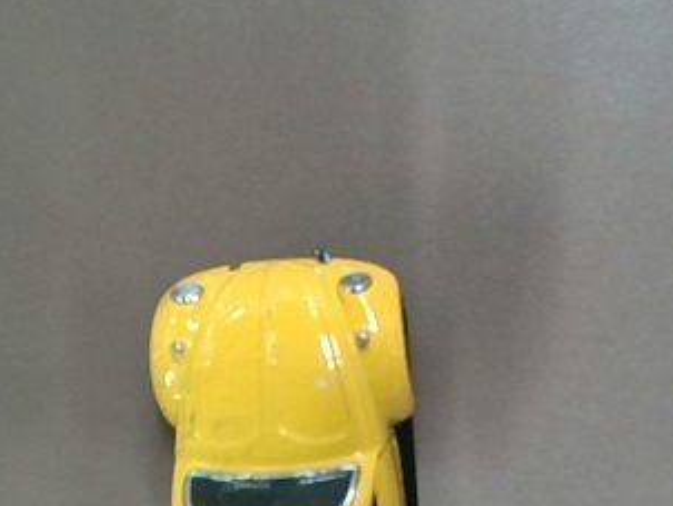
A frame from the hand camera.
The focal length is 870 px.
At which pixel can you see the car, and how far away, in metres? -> (284, 455), 0.14 metres
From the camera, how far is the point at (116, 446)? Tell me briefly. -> Looks like 0.18 metres.
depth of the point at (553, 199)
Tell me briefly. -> About 0.17 metres.
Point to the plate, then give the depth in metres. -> There isn't a plate in this view.
